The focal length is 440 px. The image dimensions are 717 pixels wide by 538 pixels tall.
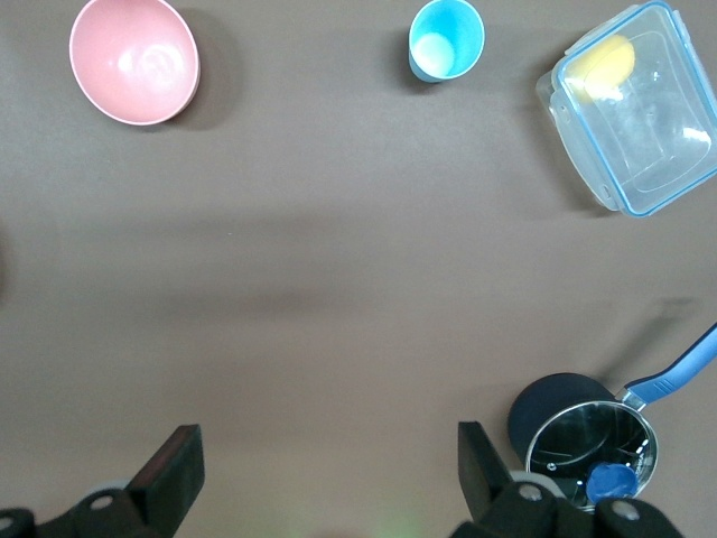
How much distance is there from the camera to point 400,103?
533 mm

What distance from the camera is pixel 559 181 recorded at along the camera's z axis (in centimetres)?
55.7

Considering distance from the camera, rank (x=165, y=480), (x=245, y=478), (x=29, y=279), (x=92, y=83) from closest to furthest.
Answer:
1. (x=165, y=480)
2. (x=92, y=83)
3. (x=29, y=279)
4. (x=245, y=478)

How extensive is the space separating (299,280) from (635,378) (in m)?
0.502

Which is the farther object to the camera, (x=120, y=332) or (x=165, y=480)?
(x=120, y=332)

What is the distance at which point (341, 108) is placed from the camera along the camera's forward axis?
1.750ft

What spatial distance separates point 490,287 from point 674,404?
1.075 ft

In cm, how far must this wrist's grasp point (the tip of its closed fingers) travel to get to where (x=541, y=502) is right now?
8.3

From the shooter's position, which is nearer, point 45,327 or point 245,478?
point 45,327

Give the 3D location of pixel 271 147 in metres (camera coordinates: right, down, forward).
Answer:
(-0.112, -0.154, 0.542)

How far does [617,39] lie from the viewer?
1.533 ft

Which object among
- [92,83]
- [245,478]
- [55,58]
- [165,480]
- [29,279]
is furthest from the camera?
[245,478]

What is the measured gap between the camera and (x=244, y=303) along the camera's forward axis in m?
0.584

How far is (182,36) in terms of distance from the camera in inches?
19.29

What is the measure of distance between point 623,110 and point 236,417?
24.91 inches

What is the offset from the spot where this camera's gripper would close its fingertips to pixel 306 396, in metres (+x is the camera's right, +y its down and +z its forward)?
(-0.067, 0.118, 0.451)

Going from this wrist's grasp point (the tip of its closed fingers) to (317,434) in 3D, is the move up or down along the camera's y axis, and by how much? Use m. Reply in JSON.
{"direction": "down", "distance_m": 0.177}

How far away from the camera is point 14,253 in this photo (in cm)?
56.4

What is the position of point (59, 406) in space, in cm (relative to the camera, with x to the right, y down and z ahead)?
(-43.1, 19.4, 61.3)

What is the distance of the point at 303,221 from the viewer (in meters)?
0.563

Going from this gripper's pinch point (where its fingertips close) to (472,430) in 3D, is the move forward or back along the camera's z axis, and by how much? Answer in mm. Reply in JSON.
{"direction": "back", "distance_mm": 25}

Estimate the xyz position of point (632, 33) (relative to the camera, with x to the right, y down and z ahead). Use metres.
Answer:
(0.294, -0.258, 0.466)

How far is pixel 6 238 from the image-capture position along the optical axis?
1.836 feet

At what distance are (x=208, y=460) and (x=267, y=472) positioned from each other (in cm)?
8.7

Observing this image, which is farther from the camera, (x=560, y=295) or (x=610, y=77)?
(x=560, y=295)

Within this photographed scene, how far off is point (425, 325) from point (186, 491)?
19.03 inches

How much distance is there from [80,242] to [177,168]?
0.166 m
